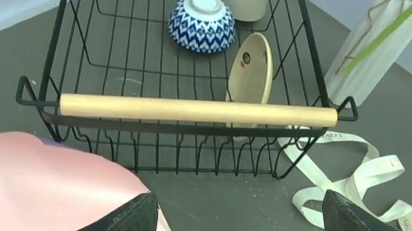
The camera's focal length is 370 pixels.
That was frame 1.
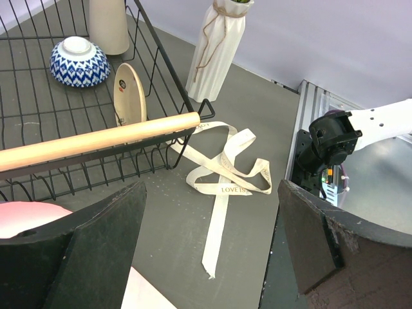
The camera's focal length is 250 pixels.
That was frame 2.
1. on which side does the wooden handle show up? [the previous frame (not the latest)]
left
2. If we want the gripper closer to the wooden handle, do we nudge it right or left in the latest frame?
left
